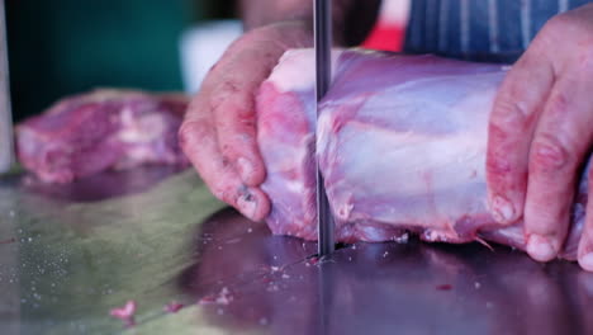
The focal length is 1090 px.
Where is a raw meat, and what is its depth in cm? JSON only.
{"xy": [387, 149], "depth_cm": 58.0}
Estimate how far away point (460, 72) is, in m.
0.587
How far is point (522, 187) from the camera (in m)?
0.552
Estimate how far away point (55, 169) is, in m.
0.841
